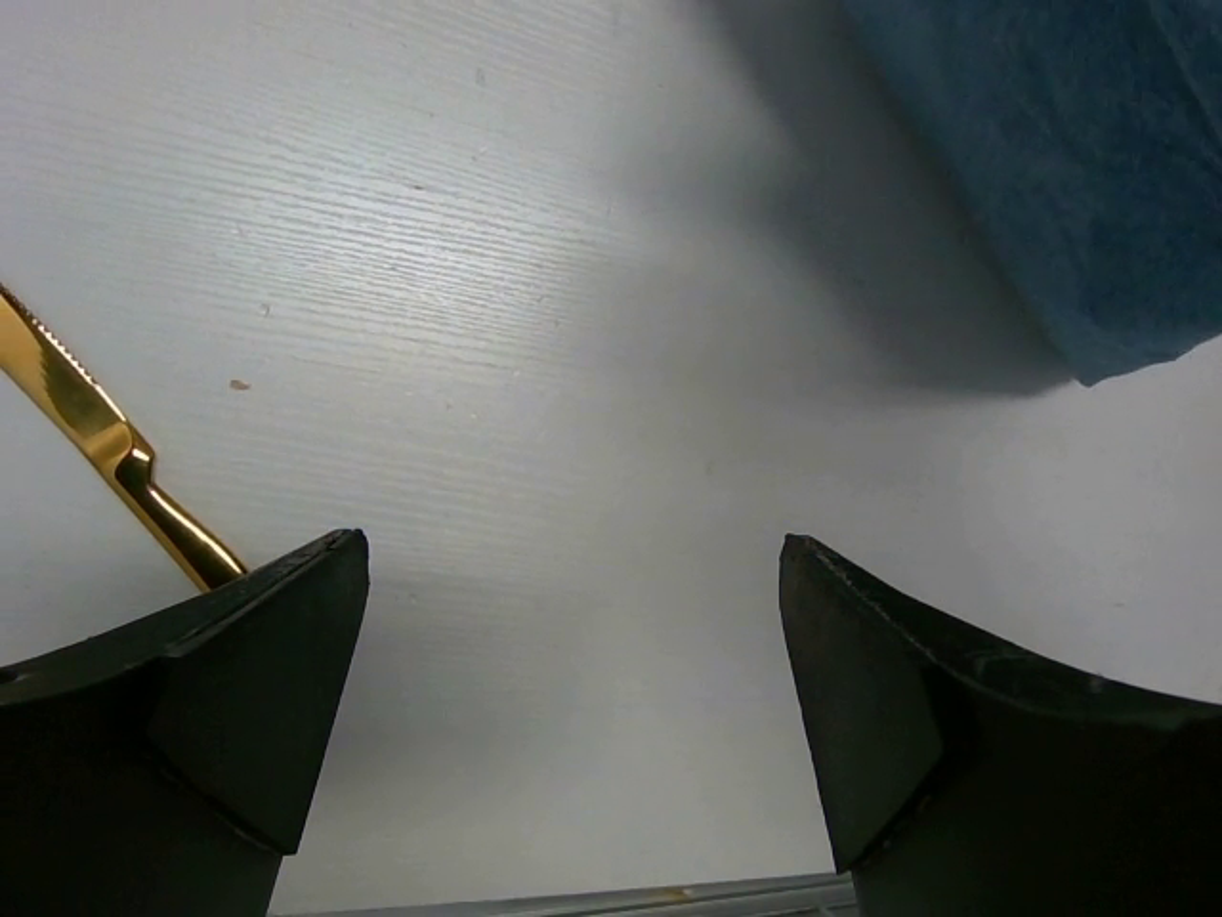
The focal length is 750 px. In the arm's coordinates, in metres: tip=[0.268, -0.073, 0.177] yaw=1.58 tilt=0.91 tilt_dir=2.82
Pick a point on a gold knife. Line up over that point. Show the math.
Gold knife: pixel (35, 362)
Going straight down, the gripper lands at: (428, 492)
Offset right in the picture ≈ -0.133 m
Offset up in the picture ≈ 0.048 m
Picture right, in the arm's axes = (cos(yaw), sin(yaw)) = (cos(1.58), sin(1.58)) = (-0.009, 1.000)
Picture up, in the arm's axes = (-sin(yaw), cos(yaw)) = (-1.000, -0.009)
Move = offset right × picture right + offset up × picture up = -0.133 × (-0.009, 1.000) + 0.048 × (-1.000, -0.009) = (-0.047, -0.133) m
Target = tip + move = (0.268, -0.073) + (-0.047, -0.133) = (0.221, -0.206) m
Distance to move = √((-0.047)² + (-0.133)²) = 0.141 m
Already lined up (within 0.02 m)? 0.141 ≥ 0.02, so no
